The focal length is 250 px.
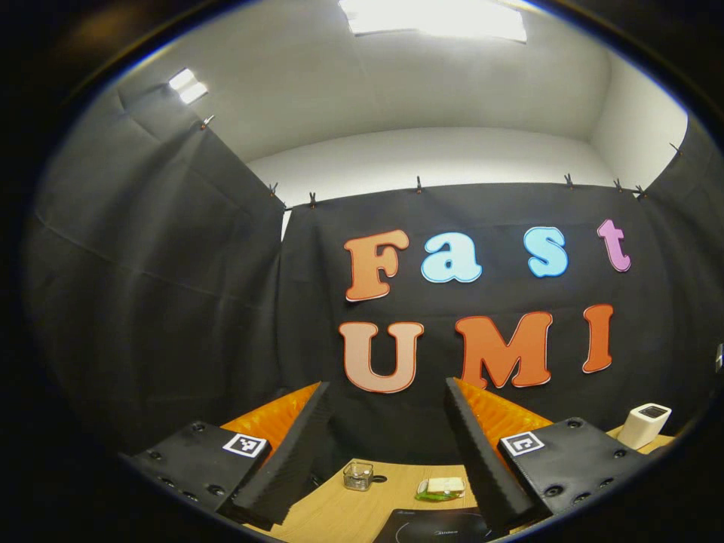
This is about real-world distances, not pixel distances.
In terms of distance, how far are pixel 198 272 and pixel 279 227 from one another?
1.675ft

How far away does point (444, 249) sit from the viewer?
75.6cm

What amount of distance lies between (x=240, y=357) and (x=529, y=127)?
9.695ft

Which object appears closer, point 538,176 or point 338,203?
point 338,203

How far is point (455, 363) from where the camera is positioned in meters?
0.627

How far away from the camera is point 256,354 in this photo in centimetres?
73.2

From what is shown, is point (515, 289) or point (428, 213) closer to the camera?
point (515, 289)

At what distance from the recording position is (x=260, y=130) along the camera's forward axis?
199.4 centimetres

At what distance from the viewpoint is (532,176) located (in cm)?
134.5

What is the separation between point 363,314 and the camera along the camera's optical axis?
780 millimetres

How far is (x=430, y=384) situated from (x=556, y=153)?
7.658 feet

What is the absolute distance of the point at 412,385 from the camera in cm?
66.1

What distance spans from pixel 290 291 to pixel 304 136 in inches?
85.41

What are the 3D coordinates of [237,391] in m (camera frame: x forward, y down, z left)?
(0.594, 0.427, 0.407)

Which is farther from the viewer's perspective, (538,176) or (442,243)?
(538,176)

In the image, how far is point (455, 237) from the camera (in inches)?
29.77

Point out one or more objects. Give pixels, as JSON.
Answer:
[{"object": "green plate", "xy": [441, 488]}, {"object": "wooden table", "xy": [338, 513]}, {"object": "small clear glass container", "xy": [357, 476]}, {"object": "white toaster", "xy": [642, 424]}, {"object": "induction cooktop", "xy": [433, 532]}]

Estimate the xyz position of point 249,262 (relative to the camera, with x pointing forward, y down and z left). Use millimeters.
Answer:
(814, -40, 418)
